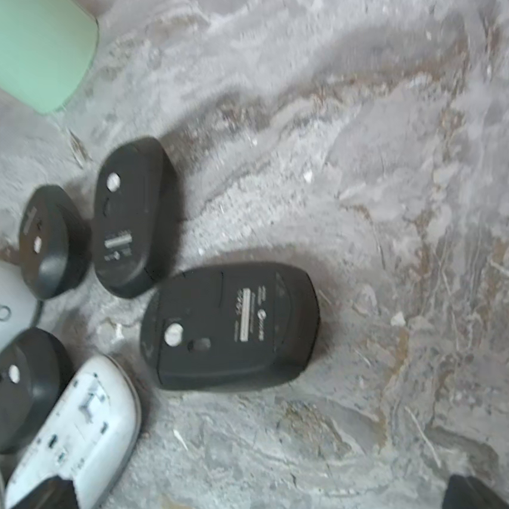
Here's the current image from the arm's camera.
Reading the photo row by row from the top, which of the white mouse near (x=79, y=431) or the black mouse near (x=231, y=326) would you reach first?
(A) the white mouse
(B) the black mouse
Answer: (B) the black mouse
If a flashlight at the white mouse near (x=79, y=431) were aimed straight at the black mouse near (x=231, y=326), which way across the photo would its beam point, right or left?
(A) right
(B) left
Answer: (A) right
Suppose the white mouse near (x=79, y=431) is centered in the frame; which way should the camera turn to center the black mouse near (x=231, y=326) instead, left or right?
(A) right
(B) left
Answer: (A) right
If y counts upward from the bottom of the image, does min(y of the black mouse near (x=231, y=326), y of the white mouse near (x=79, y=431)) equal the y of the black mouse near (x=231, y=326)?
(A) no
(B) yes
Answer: (A) no
